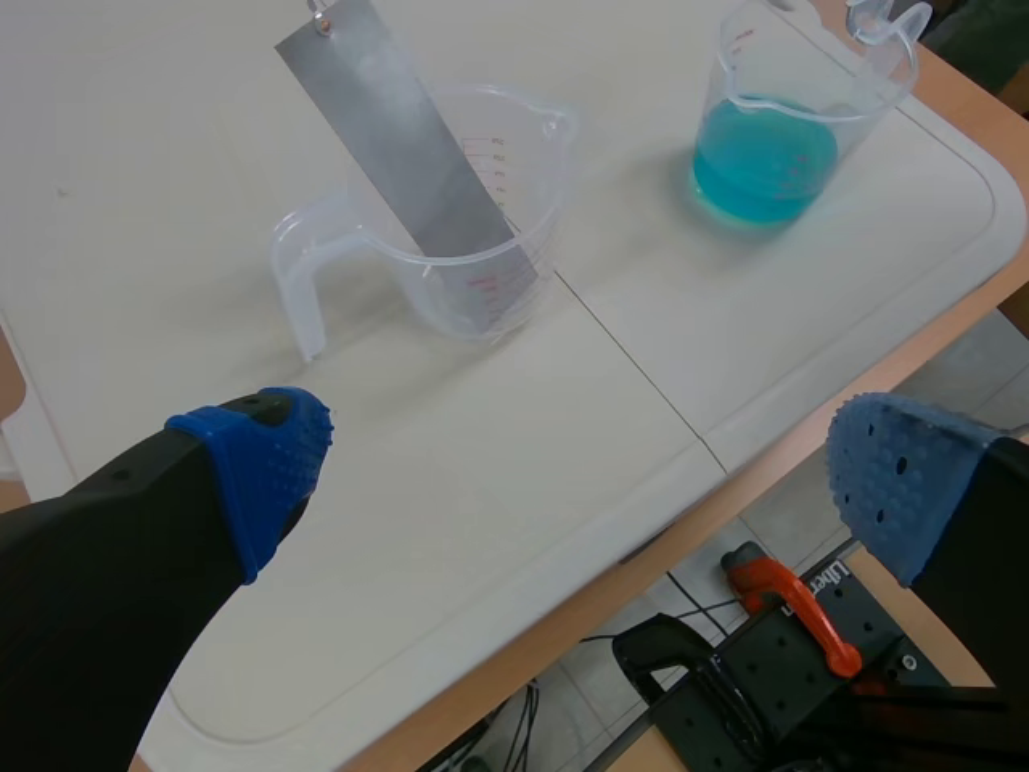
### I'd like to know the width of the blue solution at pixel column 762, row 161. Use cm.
7.0 centimetres.

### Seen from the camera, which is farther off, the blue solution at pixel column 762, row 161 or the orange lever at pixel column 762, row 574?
The orange lever.

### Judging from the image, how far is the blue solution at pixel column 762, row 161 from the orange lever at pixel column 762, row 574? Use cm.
31.7 centimetres.

